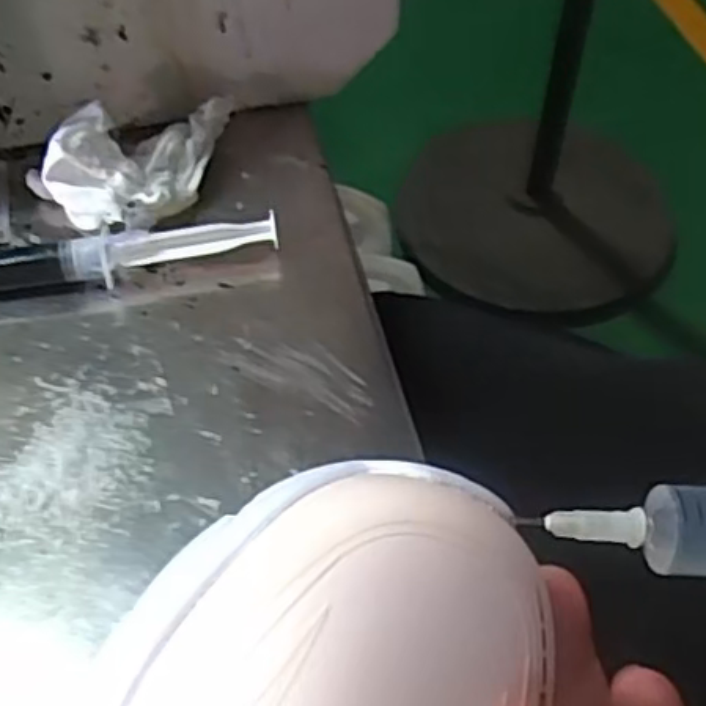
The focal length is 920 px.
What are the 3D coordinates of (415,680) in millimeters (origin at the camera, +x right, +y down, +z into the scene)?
(11, 55, 153)

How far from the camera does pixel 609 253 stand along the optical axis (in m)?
1.290

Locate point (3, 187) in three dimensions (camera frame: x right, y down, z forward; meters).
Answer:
(-0.154, -0.072, 0.406)

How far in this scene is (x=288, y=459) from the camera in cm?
32.7

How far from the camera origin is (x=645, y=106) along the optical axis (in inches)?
55.79

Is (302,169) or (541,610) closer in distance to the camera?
(541,610)

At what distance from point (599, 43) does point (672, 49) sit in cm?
12.4

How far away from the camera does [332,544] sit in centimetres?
15.7

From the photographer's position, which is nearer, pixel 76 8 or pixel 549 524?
pixel 549 524

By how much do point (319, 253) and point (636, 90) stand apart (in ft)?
3.879

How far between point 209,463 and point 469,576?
0.182 meters

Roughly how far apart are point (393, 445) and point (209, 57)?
201 millimetres

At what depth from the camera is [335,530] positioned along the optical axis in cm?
15.9

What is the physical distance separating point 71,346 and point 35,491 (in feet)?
0.213

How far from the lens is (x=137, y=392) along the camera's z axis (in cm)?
34.6

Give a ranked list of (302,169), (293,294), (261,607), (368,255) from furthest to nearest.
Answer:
(368,255) → (302,169) → (293,294) → (261,607)

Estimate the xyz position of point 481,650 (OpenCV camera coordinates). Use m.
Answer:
(0.023, 0.053, 0.161)

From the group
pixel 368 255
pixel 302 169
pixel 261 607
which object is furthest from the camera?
pixel 368 255

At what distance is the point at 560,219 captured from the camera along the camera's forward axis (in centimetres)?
129.4

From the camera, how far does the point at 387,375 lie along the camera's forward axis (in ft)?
1.161

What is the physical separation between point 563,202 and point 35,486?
3.558 ft

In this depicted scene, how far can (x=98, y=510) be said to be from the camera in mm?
315

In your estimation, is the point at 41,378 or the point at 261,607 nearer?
the point at 261,607
